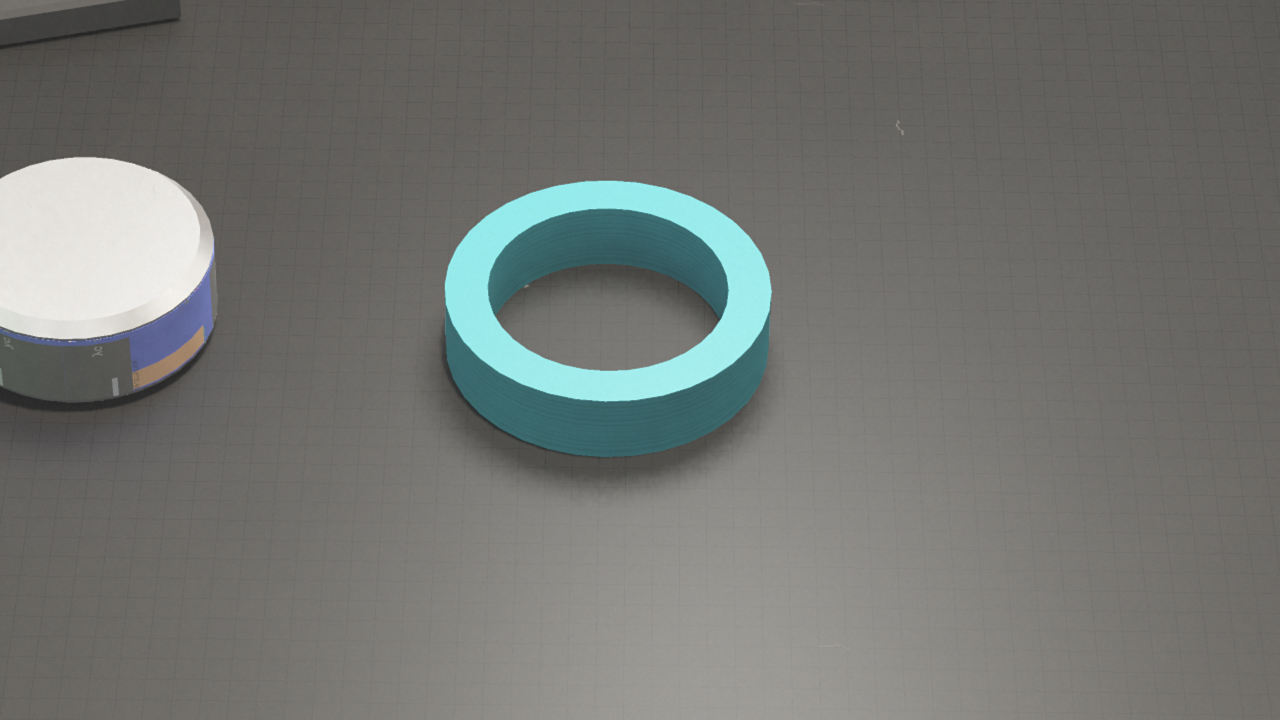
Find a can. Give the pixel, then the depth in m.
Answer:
(100, 279), 1.430 m

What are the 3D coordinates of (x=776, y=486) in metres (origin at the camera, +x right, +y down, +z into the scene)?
(0.042, 0.039, 1.418)

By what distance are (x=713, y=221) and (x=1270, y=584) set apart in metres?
0.217

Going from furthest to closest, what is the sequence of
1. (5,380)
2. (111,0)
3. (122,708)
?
(111,0) → (5,380) → (122,708)

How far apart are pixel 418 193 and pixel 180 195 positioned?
9.2 cm

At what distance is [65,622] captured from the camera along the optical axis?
1.372 m

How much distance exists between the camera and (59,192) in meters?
1.460

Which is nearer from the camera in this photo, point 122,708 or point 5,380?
point 122,708

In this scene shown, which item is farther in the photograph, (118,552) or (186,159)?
(186,159)

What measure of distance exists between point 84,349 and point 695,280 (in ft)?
0.656

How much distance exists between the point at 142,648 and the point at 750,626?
181 mm

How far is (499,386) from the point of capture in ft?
4.668

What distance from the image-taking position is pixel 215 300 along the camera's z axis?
145.9 cm

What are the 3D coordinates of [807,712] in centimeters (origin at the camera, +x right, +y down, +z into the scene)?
(4.9, 10.3, 135.0)

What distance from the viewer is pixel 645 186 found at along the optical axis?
1.483 metres

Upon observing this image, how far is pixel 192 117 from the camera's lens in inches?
60.68

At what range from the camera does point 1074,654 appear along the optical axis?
1.369 metres

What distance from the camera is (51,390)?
1432 millimetres
